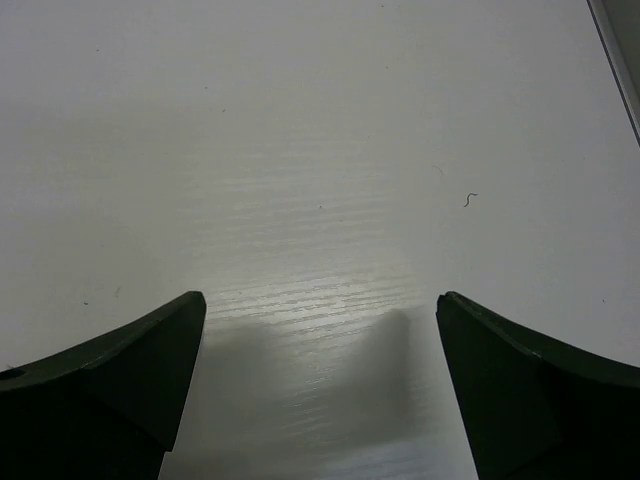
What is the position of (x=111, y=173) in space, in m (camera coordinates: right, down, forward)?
(-0.090, -0.030, 0.163)

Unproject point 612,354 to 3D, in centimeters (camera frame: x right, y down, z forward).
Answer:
(14.1, 5.4, 19.2)

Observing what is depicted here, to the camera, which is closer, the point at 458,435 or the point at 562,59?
the point at 458,435

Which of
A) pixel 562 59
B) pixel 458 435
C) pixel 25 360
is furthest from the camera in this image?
pixel 562 59

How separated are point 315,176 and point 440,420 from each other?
120 millimetres

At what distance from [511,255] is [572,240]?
40mm

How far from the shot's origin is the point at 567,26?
9.77 inches

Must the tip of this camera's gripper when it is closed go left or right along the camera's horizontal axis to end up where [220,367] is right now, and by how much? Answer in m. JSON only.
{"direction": "left", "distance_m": 0.039}

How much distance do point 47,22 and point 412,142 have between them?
17.7 cm

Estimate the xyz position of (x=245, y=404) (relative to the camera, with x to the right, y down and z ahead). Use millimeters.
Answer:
(-32, 62, 151)

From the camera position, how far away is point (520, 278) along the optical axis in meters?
0.192

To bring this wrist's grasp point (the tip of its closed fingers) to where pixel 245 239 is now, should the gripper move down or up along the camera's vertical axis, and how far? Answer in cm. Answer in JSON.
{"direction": "up", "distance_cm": 2.4}

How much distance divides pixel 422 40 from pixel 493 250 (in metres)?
0.123

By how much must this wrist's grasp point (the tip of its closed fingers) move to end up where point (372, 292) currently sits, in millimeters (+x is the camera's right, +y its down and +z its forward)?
(23, -1, 25)

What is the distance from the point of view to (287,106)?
0.620ft

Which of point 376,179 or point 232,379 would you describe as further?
point 376,179

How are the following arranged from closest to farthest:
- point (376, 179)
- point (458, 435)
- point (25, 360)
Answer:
point (25, 360)
point (458, 435)
point (376, 179)

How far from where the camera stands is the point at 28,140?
0.523ft

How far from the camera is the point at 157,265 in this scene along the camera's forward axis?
0.157 meters

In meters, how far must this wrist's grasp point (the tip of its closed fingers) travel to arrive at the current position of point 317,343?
0.024

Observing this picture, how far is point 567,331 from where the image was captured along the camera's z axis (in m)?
0.190

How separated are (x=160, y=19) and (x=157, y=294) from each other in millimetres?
133

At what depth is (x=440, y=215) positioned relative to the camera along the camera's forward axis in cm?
19.1

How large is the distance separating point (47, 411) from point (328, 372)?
0.357ft

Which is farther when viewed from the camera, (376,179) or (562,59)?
(562,59)

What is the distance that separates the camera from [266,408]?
0.500ft

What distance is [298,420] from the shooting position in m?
0.154
